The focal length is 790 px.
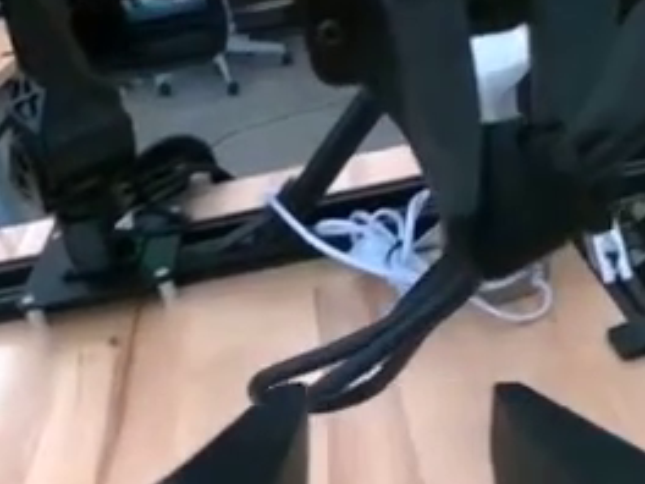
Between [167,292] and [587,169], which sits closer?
[587,169]

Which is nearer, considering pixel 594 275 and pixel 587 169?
pixel 587 169

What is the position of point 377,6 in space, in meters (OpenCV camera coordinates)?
(0.010, -0.044, 0.151)

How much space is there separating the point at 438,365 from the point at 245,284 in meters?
0.188

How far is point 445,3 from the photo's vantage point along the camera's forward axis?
0.405 feet

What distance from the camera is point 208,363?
538 millimetres

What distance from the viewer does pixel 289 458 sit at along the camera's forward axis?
0.084 metres

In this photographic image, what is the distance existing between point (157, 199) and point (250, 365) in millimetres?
212

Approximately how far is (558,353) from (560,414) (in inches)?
16.06

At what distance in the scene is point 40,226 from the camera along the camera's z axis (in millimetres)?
783

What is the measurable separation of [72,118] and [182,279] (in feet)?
0.479

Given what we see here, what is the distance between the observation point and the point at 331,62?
6.39 inches

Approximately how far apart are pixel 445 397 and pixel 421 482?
0.069m

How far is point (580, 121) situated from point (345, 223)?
1.532ft

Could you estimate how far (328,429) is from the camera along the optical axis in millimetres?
457

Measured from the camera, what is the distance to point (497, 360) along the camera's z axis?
19.00 inches

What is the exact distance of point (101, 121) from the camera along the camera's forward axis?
598 mm

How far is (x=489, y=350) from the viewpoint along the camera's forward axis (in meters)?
0.493

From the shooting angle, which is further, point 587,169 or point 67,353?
point 67,353

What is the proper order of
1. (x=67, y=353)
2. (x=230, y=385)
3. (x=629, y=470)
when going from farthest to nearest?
(x=67, y=353)
(x=230, y=385)
(x=629, y=470)

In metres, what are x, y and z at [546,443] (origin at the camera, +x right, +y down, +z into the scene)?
(0.024, 0.021, 0.083)

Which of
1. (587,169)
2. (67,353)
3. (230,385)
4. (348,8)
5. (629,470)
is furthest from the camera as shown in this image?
(67,353)

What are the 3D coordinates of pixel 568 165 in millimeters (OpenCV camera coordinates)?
(35, -11, 111)
